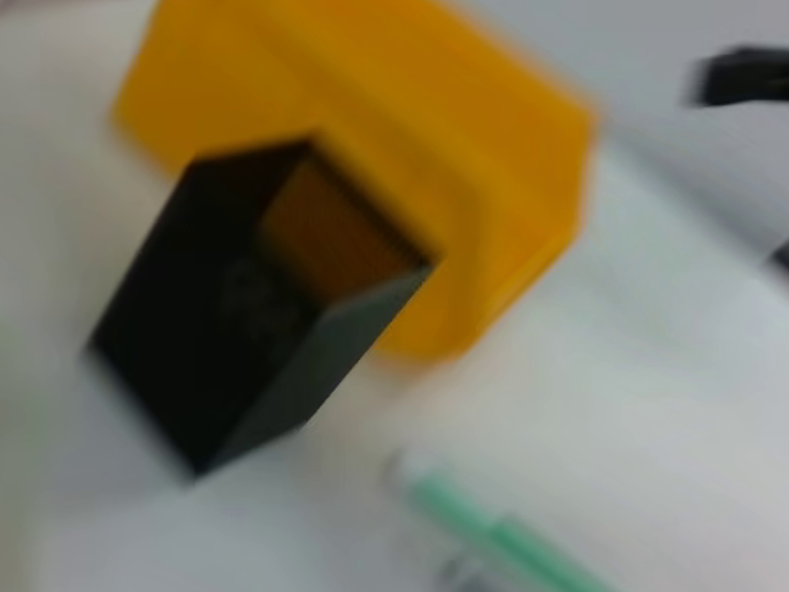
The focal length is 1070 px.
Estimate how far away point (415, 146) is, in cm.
44.7
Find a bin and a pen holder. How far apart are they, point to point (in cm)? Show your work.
Bin: pixel (392, 57), depth ≈ 58.1 cm
Pen holder: pixel (252, 303), depth ≈ 36.0 cm
Offset across the image ≈ 13.7 cm
Depth offset = 58.1 − 36.0 = 22.1 cm
Straight-line distance = √(offset across the image² + depth offset²) = √(13.7² + 22.1²) = 26.0 cm
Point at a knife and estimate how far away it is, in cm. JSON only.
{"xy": [515, 547], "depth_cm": 43.6}
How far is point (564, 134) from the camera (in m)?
0.55
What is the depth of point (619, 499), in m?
0.49
